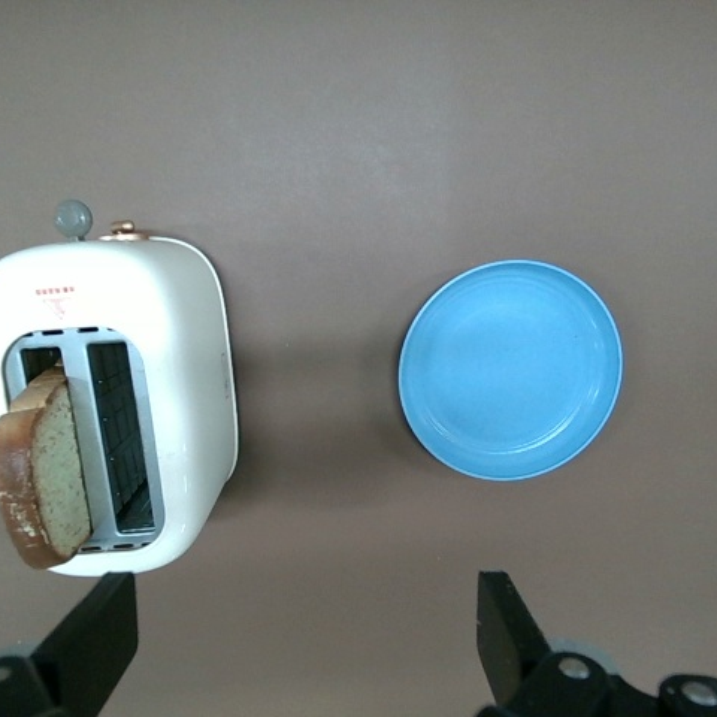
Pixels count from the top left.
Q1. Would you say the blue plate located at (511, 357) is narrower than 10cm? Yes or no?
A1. No.

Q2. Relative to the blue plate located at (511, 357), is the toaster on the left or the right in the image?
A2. left

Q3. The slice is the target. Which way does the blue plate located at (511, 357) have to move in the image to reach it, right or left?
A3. left

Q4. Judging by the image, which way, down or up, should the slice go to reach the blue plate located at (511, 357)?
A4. up

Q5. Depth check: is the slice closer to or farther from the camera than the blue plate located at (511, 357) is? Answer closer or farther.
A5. closer

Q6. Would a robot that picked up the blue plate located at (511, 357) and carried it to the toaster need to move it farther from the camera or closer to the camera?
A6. closer

